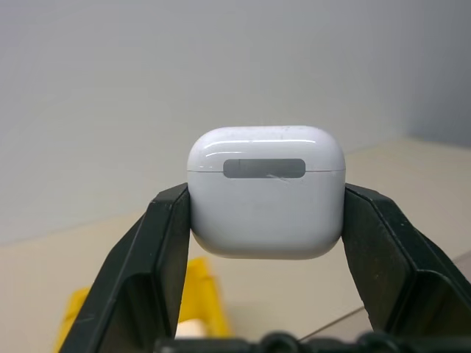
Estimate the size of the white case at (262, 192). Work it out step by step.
Actual size ~ 4.7 cm
Endpoints: (190, 192), (344, 192)
Size in the image = 344 - 190 = 154 px
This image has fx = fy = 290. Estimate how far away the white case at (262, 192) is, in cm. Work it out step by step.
Distance = focal length * actual size / size in the image = 290 * 4.7 / 154 = 8.9 cm
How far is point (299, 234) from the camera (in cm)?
8.7
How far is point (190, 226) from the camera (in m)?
0.10
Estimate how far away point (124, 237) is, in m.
0.07
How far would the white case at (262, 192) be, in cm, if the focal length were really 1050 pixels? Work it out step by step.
Distance = focal length * actual size / size in the image = 1050 * 4.7 / 154 = 32.0 cm
